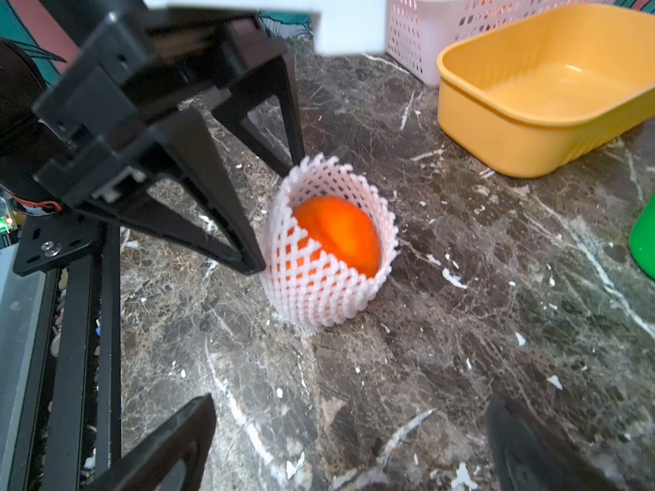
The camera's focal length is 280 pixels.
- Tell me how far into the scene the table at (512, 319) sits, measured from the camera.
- 18.4 centimeters
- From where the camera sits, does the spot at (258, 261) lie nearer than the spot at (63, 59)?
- yes
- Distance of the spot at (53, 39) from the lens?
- 48.5 centimeters
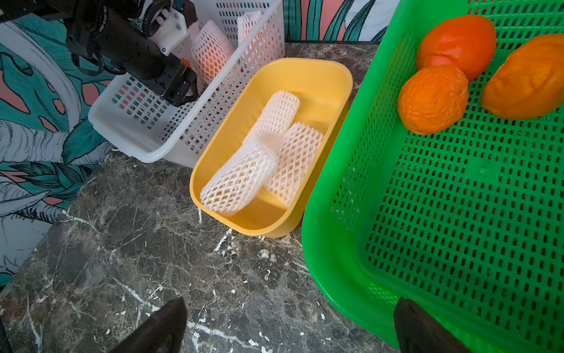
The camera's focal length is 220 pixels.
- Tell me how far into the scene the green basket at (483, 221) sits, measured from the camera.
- 21.6 centimeters
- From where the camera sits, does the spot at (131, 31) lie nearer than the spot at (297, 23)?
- yes
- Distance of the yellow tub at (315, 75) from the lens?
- 32.7 centimeters
